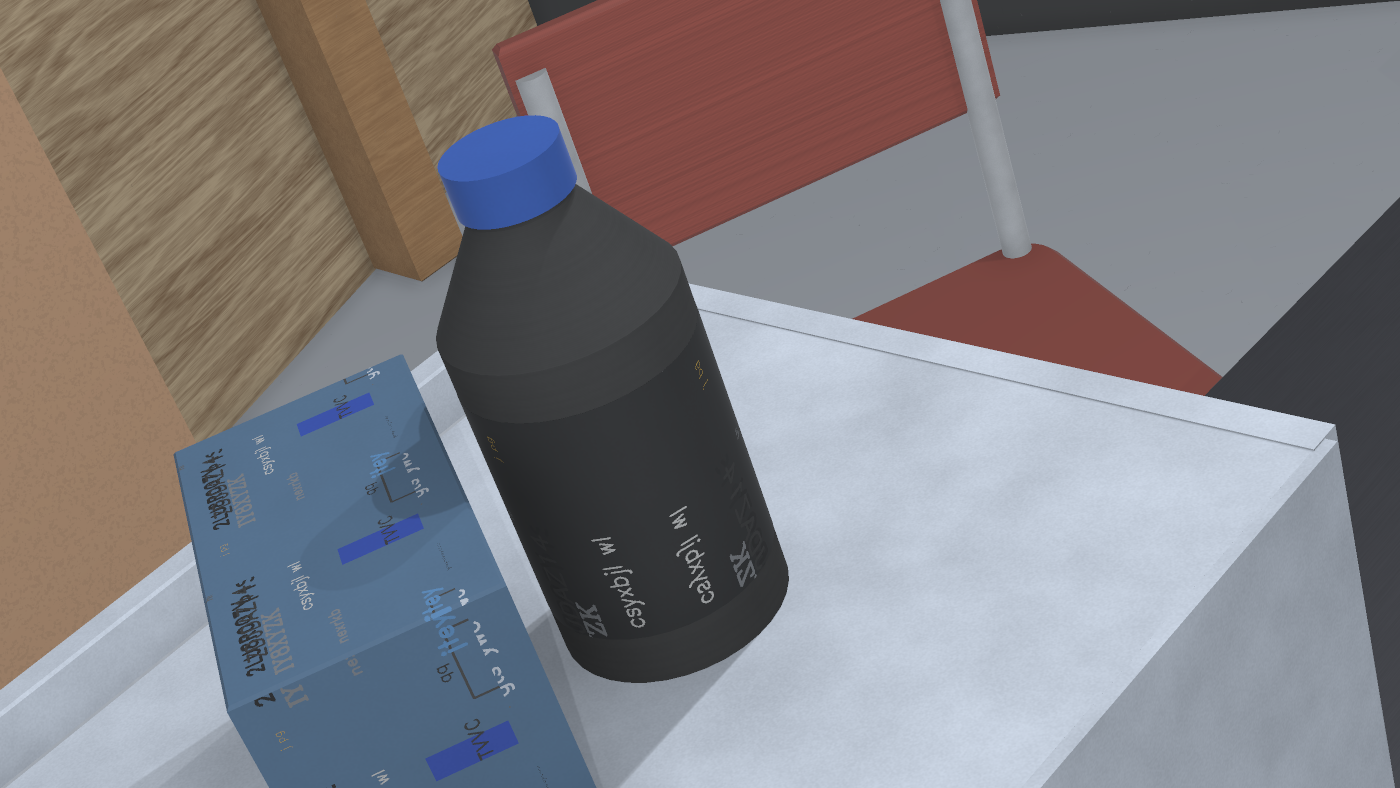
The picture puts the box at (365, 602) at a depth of 45.9 cm.
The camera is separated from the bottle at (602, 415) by 49.2 cm.
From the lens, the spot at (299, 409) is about 54.1 cm away.
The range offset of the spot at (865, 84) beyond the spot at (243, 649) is 140.4 cm.
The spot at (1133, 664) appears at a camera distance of 48.9 cm.
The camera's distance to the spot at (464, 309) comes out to 49.4 cm.
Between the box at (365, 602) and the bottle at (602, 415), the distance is 7.2 cm.
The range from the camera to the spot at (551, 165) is 48.1 cm.
